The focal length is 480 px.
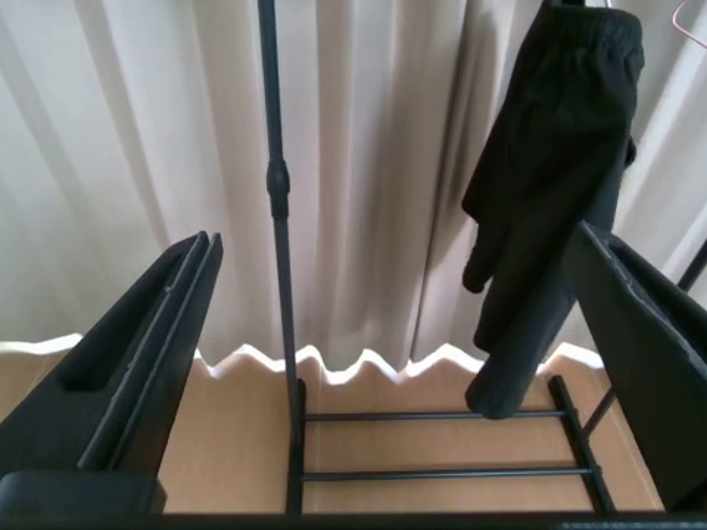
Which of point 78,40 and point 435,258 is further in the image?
point 435,258

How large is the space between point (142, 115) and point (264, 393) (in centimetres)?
81.6

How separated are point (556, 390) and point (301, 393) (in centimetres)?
73.5

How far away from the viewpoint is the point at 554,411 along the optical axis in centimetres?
134.3

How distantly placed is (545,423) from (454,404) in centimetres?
25.5

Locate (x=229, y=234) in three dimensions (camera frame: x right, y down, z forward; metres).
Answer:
(-0.289, -0.071, 1.118)

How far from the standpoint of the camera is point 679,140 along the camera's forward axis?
40.22 inches

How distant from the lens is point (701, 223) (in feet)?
3.71

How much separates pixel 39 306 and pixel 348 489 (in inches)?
37.55

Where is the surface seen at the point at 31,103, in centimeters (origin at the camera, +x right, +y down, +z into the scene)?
(-61.2, -30.7, 90.8)

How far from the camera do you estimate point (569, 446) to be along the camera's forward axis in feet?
4.20

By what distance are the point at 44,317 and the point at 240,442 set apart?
646mm

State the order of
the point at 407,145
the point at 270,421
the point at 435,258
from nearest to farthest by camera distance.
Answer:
the point at 407,145, the point at 435,258, the point at 270,421

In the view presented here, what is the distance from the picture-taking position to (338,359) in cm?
137.0

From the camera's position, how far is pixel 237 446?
1.25 metres

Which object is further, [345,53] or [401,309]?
[401,309]

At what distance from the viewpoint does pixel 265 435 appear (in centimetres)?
128.0

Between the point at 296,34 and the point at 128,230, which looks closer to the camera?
the point at 296,34

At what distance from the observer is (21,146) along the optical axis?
96.9 centimetres

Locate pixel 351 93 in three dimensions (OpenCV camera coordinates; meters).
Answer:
(-0.005, -0.308, 0.863)

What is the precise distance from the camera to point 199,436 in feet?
4.17

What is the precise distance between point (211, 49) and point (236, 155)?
7.99 inches

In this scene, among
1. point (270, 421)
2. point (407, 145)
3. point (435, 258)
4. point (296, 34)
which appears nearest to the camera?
point (296, 34)
